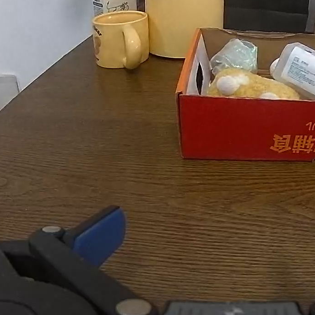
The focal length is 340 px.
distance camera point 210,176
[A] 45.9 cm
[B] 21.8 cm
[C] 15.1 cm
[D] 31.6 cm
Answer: D
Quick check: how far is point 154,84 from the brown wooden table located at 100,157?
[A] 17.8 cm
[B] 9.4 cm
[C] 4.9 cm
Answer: A
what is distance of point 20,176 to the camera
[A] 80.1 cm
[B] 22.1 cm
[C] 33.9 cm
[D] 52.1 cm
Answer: C
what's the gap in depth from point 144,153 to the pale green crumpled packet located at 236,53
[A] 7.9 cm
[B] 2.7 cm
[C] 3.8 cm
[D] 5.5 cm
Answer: A
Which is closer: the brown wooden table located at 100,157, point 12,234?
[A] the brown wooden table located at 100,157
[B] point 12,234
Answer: B
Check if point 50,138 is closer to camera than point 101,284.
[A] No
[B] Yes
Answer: A
